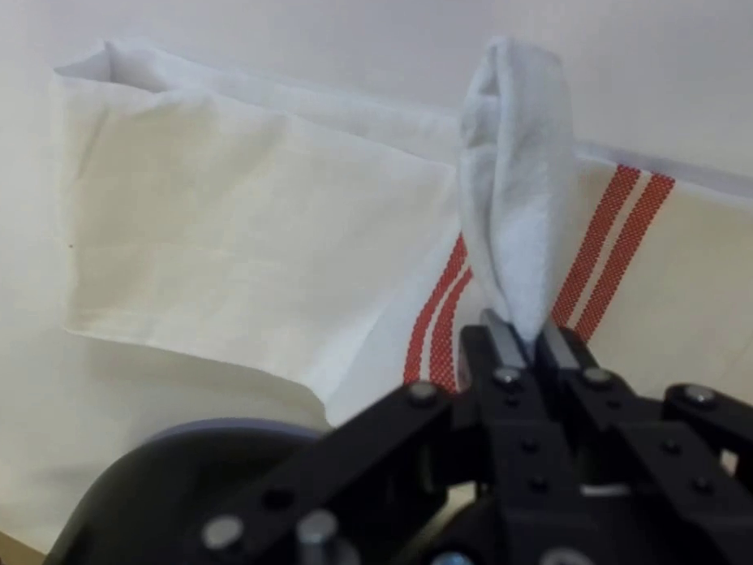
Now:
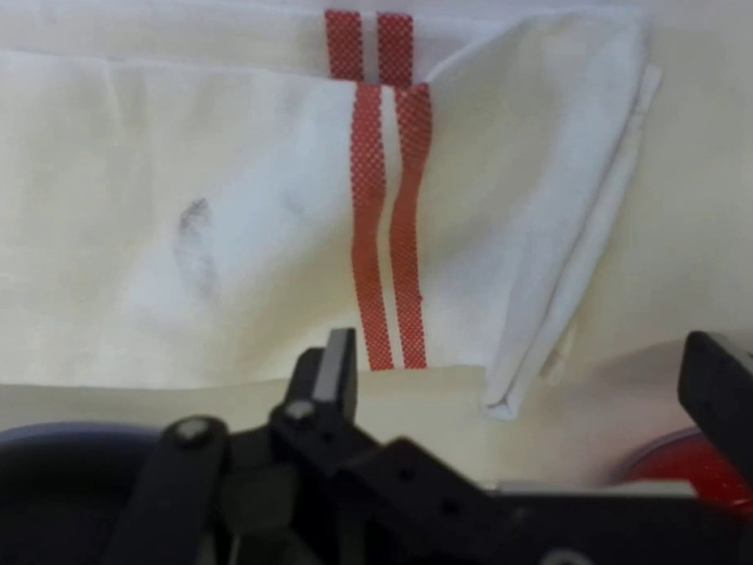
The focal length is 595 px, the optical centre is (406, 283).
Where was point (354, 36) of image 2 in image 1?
[629, 183]
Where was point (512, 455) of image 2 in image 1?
hidden
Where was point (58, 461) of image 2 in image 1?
[257, 457]
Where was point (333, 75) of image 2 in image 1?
[601, 203]
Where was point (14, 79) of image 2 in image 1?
[379, 172]
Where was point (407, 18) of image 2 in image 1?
[671, 180]
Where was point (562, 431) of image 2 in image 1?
hidden
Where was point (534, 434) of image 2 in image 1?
hidden
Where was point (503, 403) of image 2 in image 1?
hidden
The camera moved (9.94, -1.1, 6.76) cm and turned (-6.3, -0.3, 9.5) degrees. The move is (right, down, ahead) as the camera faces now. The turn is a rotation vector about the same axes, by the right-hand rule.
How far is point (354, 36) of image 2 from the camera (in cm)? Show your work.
Match in image 1: (629, 183)
Lens distortion: small
Corrected for the turn = (629, 183) rotated by (6.3, 0.3, -9.5) degrees = (613, 77)
Parallax in x = 613 - 354 = 259 px
Pixels from centre = 613 - 406 = 207 px
Depth = (focal length * move right - pixels from centre * move ahead) / parallax = (595 * 9.94 - 207 * 6.76) / 259 = (5914.3 - 1399.32) / 259 = 4514.98 / 259 = 17.4 cm
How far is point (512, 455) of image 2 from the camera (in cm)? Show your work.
Match in image 1: hidden, so can't triangulate
Depth ~ 33.7 cm
